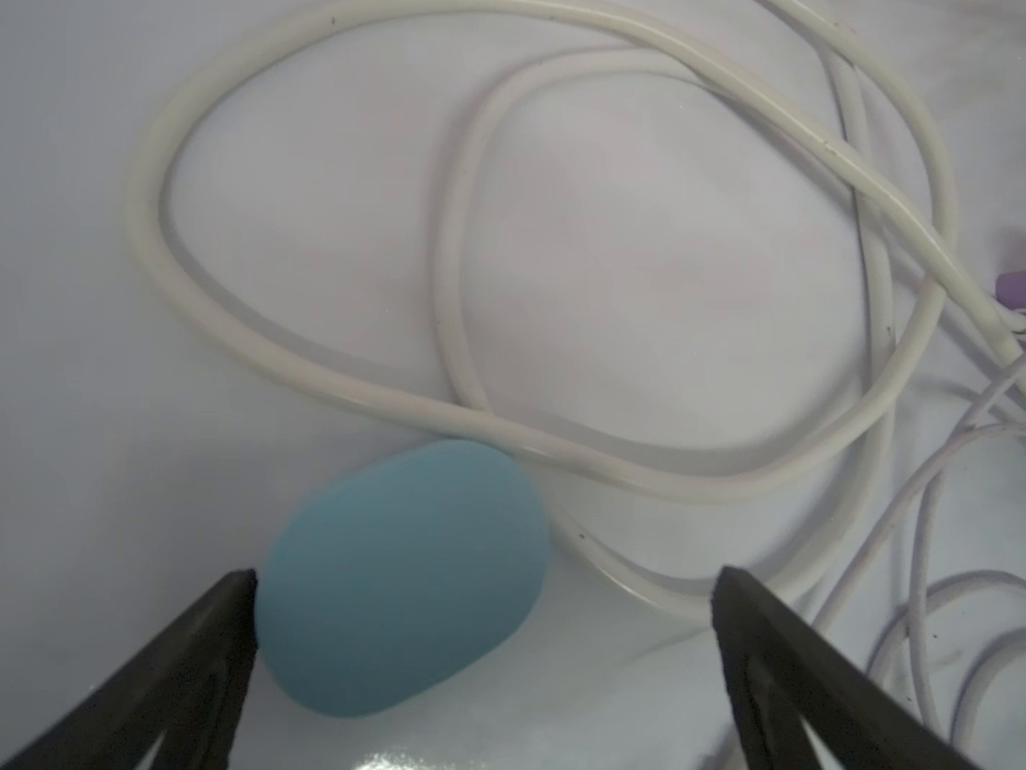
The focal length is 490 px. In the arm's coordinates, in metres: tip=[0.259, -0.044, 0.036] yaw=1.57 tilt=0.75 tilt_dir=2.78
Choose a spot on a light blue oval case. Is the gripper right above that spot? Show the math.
Light blue oval case: at (402, 575)
Going straight down, the gripper lands at: (490, 600)
Gap right in the picture ~ -0.018 m
Gap up in the picture ~ 0.007 m
Picture right, in the arm's axes = (cos(yaw), sin(yaw)) = (cos(1.57), sin(1.57)) = (0.001, 1.000)
Picture up, in the arm's axes = (-sin(yaw), cos(yaw)) = (-1.000, 0.001)
Move = gap right * picture right + gap up * picture up = -0.018 * (0.001, 1.000) + 0.007 * (-1.000, 0.001) = (-0.007, -0.018) m
Target = tip + move = (0.259, -0.044) + (-0.007, -0.018) = (0.252, -0.062) m
Length of the move = sqrt((-0.007)**2 + (-0.018)**2) = 0.019 m
Lined up (within 0.02 m)? 0.019 < 0.02, so yes
